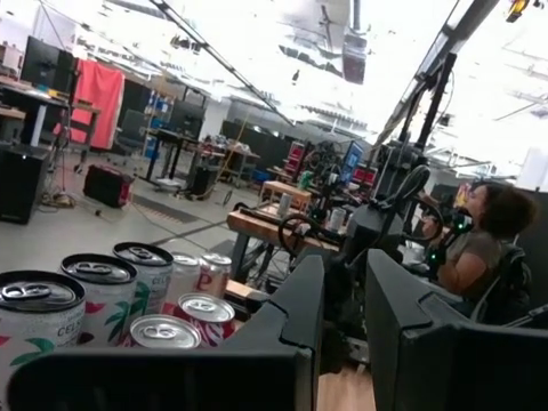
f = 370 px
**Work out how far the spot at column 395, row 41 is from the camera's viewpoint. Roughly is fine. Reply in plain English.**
Close to 4.0 m.

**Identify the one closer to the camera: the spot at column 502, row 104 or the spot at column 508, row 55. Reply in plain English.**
The spot at column 508, row 55 is nearer the lens.

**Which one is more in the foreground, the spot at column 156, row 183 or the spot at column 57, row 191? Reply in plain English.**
The spot at column 57, row 191 sits closer.

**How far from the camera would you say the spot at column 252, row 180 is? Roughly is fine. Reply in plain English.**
Its depth is about 5.7 m.

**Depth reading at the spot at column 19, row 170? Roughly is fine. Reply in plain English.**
The depth is 3.0 m.

